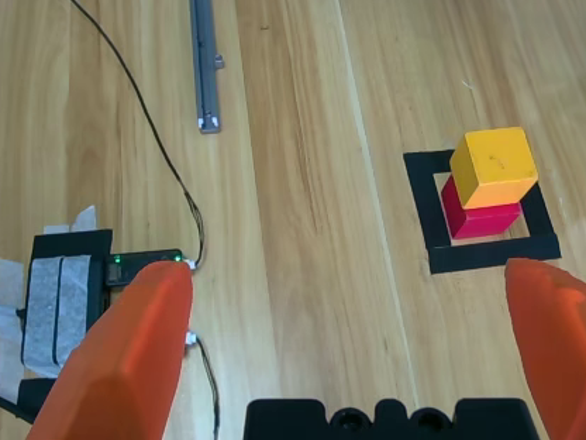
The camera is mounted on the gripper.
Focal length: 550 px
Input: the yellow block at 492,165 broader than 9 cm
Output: No
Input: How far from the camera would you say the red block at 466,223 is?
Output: It's about 39.0 cm away.
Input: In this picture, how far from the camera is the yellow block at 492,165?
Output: Approximately 35.0 cm.
